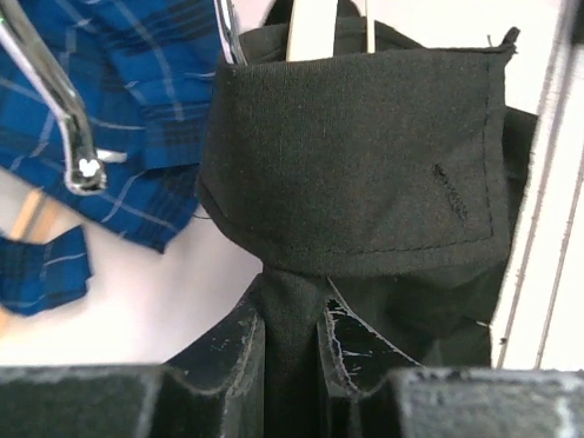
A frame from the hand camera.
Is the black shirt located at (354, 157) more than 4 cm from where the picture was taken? Yep.
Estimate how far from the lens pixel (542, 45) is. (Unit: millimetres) Its depth is about 460 mm.
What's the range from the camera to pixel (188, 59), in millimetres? It's 537 mm away.
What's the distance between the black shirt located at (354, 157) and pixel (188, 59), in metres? Close to 0.493 m.
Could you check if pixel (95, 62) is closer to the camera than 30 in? Yep.
